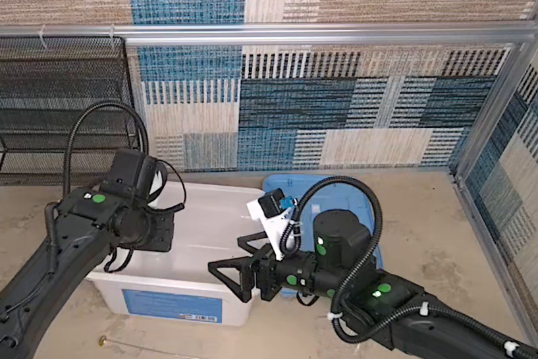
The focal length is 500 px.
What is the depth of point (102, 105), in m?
0.717
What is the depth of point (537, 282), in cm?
101.3
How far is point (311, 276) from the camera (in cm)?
68.1
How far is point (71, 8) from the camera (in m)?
0.947
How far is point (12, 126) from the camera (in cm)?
115.9
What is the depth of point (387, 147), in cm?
124.2
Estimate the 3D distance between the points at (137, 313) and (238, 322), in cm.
19.3
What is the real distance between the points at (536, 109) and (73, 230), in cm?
95.6
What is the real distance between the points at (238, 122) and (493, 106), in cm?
56.9
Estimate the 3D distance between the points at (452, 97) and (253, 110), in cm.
45.3
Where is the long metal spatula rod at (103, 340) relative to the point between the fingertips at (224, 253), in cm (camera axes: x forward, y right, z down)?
17.4, -22.2, 17.7
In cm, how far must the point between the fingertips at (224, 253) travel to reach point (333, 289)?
18.5
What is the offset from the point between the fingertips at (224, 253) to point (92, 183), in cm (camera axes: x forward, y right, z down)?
-9.2, -18.3, -10.1
